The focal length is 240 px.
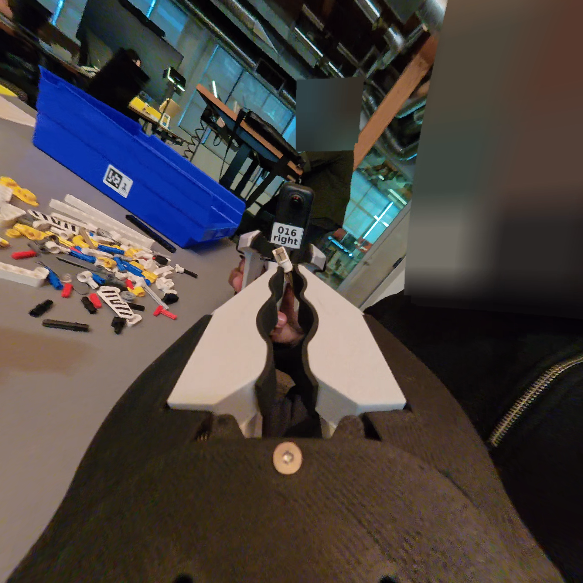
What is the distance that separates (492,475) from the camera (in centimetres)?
5.1

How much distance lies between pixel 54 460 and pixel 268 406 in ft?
0.392

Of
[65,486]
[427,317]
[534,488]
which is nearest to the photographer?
[65,486]

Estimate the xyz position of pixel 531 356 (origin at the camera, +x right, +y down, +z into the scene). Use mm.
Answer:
(189, 51, 192)

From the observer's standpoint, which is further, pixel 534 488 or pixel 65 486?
pixel 534 488

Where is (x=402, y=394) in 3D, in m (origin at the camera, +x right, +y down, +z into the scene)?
(0.030, 0.028, 0.067)

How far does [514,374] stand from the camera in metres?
0.192

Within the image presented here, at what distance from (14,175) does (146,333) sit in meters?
0.260

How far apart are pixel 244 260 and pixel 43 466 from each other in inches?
8.58

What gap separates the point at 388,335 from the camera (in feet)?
0.283

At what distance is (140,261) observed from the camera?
284 millimetres

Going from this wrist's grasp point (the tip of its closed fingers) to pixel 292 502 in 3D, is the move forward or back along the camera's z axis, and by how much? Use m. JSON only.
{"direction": "back", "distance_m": 0.109}

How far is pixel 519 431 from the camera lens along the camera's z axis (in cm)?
16.6

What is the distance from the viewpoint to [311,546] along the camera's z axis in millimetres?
40

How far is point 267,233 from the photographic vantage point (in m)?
2.132

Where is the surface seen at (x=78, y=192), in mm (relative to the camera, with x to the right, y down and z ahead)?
(-295, -137, 339)

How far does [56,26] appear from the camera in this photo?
4.521 m

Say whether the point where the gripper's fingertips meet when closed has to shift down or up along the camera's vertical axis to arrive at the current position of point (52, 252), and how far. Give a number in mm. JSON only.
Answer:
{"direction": "up", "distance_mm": 20}

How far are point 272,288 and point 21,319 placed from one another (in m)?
0.172

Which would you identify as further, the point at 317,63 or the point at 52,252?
the point at 317,63

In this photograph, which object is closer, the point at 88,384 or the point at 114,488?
the point at 114,488

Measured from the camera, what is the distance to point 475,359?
0.730 ft

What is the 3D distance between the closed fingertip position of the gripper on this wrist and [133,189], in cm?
35.9

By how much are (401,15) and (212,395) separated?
122.75 inches

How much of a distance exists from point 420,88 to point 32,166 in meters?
3.276

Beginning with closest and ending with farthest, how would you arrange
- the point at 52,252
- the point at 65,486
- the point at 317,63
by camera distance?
the point at 65,486 < the point at 52,252 < the point at 317,63

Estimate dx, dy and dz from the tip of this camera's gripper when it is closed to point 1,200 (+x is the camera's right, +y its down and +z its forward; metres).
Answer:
(-0.265, -0.069, 0.071)
